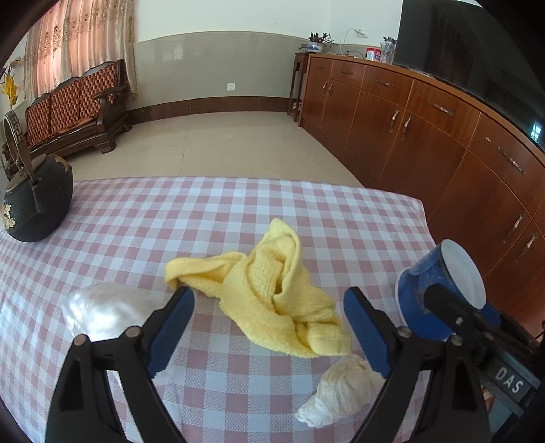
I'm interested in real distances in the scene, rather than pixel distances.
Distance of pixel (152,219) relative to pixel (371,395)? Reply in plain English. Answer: About 0.9 ft apart.
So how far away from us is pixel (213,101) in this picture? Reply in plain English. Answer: That's 6.3 ft.
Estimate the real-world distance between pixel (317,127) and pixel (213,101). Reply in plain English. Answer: Approximately 4.0 ft.
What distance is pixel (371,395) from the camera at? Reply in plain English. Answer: About 0.3 ft from the camera.
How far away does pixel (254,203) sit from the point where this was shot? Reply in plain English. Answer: Maybe 0.8 ft.
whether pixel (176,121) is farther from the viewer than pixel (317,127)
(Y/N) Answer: Y
